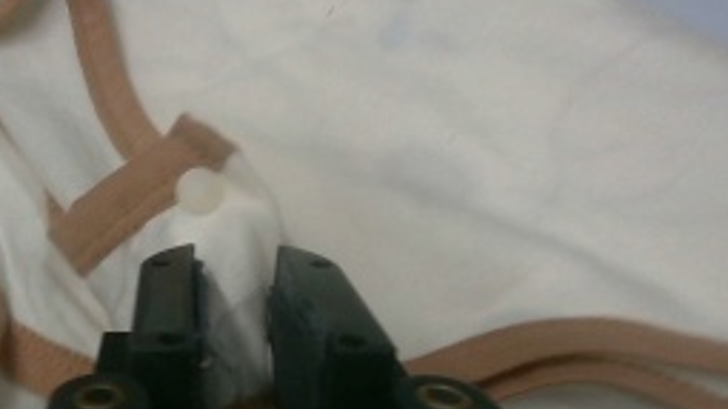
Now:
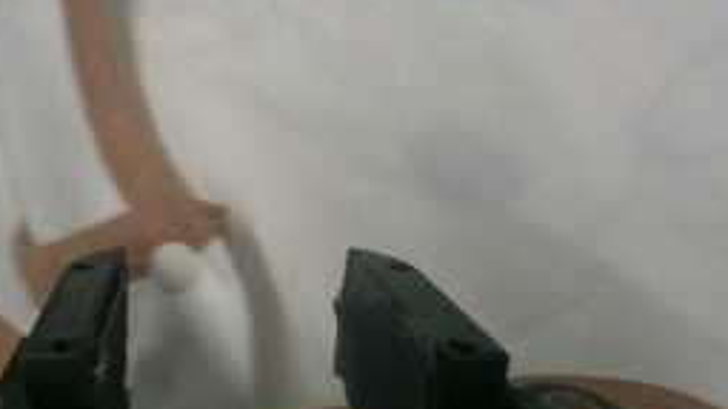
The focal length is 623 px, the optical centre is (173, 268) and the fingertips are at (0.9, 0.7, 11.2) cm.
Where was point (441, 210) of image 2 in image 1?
[416, 205]
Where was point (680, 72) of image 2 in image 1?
[572, 95]
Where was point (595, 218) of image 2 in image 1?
[536, 204]
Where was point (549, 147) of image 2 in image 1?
[490, 154]
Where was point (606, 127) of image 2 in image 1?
[528, 137]
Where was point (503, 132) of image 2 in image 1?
[452, 146]
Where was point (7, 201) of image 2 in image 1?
[33, 227]
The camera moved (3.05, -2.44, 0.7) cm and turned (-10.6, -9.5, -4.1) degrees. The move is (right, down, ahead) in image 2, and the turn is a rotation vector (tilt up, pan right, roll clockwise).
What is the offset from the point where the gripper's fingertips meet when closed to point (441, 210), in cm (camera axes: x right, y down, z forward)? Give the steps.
In image 1: (416, 205)
Lens distortion: small
Without the rotation = (416, 205) rotated by (10.6, 9.5, 4.1) degrees = (565, 98)
Parallax in x = 565 - 441 = 124 px
Pixels from centre = 565 - 173 = 392 px
Depth = (focal length * move right - pixels from centre * move ahead) / parallax = (623 * 3.05 - 392 * 0.7) / 124 = (1900.15 - 274.4) / 124 = 1625.75 / 124 = 13.1 cm
Right of the camera = (x - centre x) * depth / focal length = (441 - 173) * 13.1 / 623 = 5.6 cm
Down from the camera = (y - centre y) * depth / focal length = (210 - 268) * 13.1 / 623 = -1.2 cm
From the fingertips = (right, down, depth) - fingertips = (5.6, -1.2, 13.1) - (0.9, 0.7, 11.2) = (4.7, -1.9, 1.9) cm
Between the fingers? no
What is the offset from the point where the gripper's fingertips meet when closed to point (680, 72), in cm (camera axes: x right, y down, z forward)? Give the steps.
In image 1: (572, 95)
Lens distortion: small
Without the rotation = (572, 95) rotated by (10.6, 9.5, 4.1) degrees = (796, -33)
Parallax in x = 796 - 680 = 116 px
Pixels from centre = 796 - 173 = 623 px
Depth = (focal length * move right - pixels from centre * move ahead) / parallax = (623 * 3.05 - 623 * 0.7) / 116 = (1900.15 - 436.1) / 116 = 1464.05 / 116 = 12.6 cm
Right of the camera: about 10.4 cm
Down from the camera: about -4.0 cm
From the fingertips = (right, down, depth) - fingertips = (10.4, -4.0, 12.6) - (0.9, 0.7, 11.2) = (9.5, -4.7, 1.4) cm
Between the fingers? no
